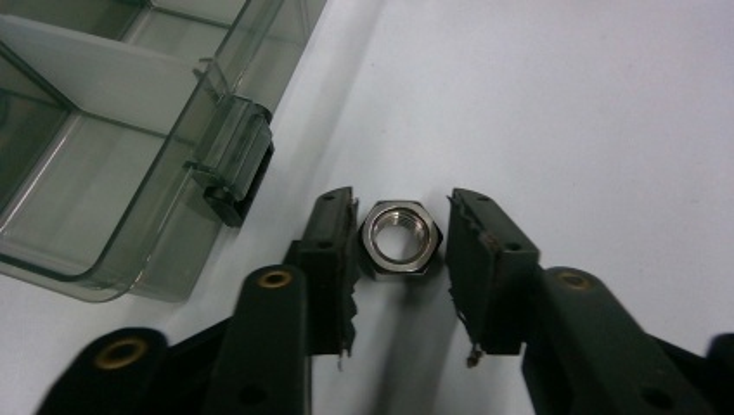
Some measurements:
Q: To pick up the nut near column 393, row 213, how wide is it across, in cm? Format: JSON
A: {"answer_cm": 1.9}
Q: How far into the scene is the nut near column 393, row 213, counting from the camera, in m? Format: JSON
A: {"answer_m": 0.099}
